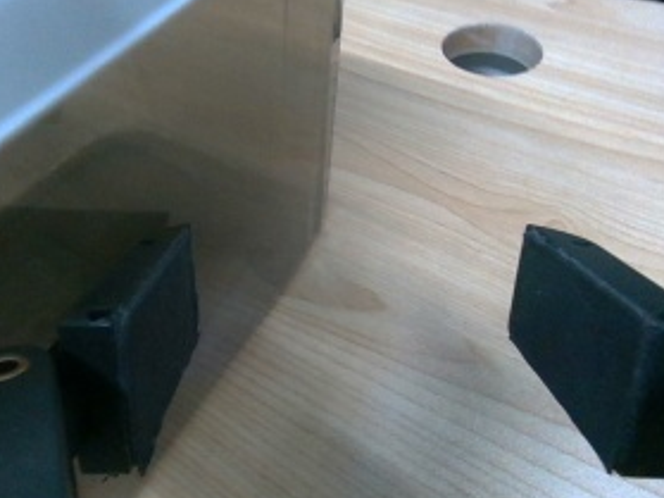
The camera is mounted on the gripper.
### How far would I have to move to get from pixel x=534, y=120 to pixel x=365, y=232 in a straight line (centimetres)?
Approximately 9.9 centimeters.

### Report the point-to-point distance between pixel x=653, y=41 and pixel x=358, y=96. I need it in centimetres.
That's roughly 15.5 centimeters.

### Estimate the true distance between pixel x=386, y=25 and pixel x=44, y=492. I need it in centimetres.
About 28.6 centimeters.

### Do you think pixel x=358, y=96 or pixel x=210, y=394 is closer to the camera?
Pixel x=210, y=394 is nearer.

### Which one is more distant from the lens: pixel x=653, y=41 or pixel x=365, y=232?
Pixel x=653, y=41, I'd say.

